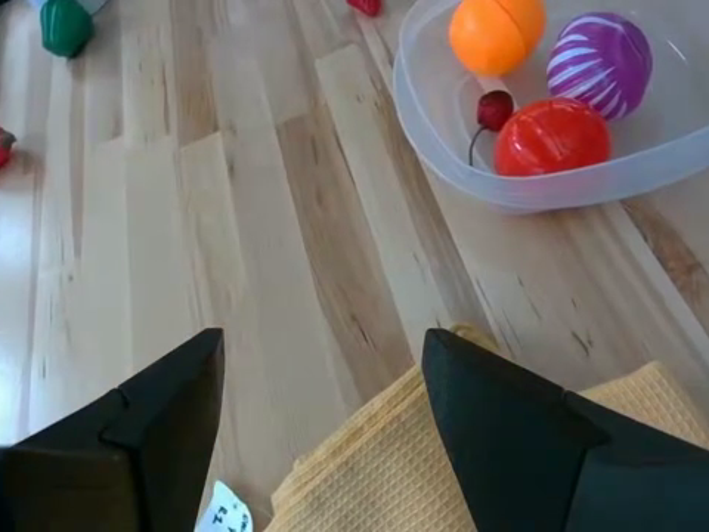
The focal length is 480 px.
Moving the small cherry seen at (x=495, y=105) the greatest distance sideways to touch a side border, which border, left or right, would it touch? left
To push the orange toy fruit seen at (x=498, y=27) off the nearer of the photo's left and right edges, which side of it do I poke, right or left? left
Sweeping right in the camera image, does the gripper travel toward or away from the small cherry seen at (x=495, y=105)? toward
